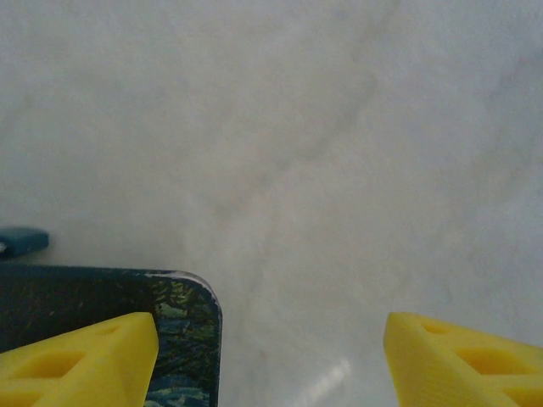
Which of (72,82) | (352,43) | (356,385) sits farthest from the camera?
(352,43)

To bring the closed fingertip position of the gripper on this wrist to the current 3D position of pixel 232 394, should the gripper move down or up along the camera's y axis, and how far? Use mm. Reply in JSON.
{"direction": "down", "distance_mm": 63}

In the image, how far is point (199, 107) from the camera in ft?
0.62

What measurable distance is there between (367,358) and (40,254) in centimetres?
18.8

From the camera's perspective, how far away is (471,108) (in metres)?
0.28

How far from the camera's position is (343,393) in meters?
0.19

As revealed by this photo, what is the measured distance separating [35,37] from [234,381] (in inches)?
7.93

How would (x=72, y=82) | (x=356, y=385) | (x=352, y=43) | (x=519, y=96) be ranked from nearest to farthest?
(x=72, y=82), (x=356, y=385), (x=352, y=43), (x=519, y=96)

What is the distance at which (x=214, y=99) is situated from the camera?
194 mm

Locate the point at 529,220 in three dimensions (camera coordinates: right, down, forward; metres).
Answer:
(0.223, 0.014, 0.280)

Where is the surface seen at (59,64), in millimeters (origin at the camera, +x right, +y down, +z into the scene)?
(-104, -71, 166)

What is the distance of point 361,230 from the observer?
0.22 m

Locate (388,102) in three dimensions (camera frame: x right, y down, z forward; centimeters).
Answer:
(8.9, -7.5, 24.3)

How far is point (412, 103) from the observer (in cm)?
25.2

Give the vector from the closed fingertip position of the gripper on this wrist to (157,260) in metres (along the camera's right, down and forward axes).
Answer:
(-0.056, -0.007, 0.076)

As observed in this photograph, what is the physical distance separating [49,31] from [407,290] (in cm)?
25.7

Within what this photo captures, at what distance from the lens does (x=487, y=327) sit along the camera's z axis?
24.3 centimetres

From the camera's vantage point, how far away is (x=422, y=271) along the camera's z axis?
0.23m

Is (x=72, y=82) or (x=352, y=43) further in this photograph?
(x=352, y=43)

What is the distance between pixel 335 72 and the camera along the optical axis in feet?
0.75

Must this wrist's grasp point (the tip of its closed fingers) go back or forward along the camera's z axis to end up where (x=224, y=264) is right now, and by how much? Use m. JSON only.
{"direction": "forward", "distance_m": 0.088}

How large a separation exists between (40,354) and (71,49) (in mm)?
158

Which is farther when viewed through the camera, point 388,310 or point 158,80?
point 388,310

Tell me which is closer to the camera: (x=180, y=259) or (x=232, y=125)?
(x=180, y=259)

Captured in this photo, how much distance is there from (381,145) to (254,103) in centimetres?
9.6

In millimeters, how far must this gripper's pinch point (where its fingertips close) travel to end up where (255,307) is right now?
93

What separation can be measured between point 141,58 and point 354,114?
13.9 centimetres
